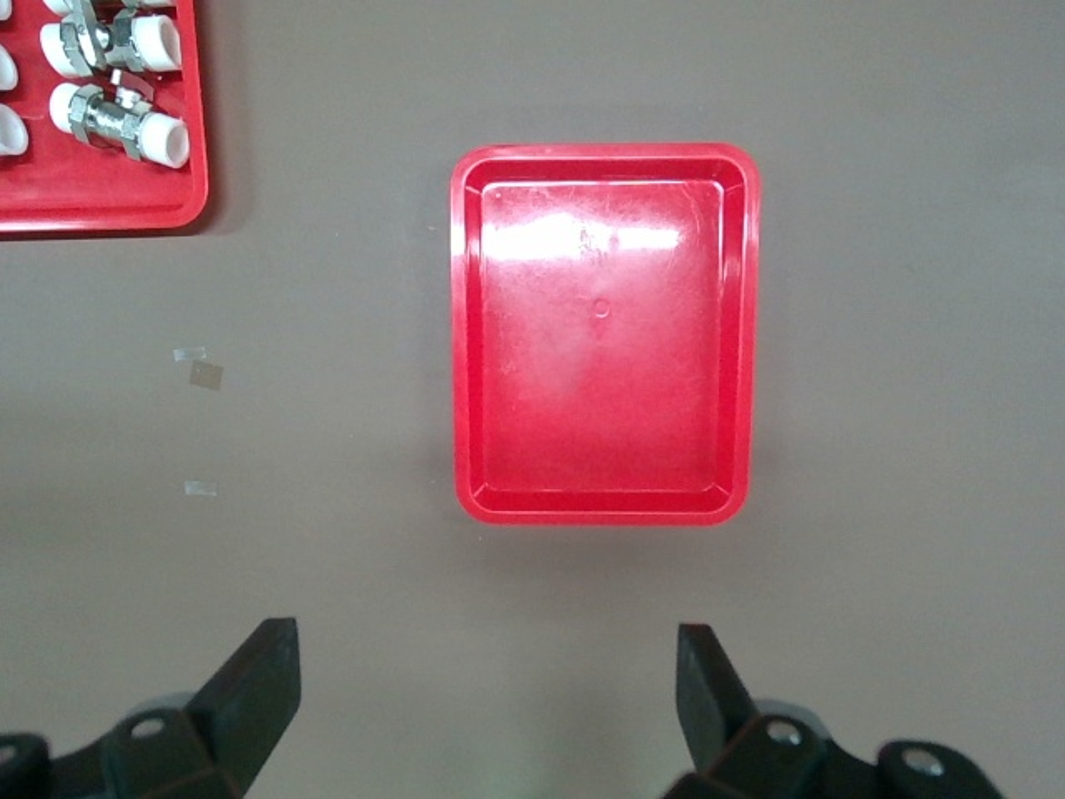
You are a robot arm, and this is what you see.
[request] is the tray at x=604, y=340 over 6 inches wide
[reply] Yes.
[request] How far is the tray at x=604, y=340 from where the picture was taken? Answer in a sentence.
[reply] The camera sees the tray at x=604, y=340 at a depth of 23.2 inches.
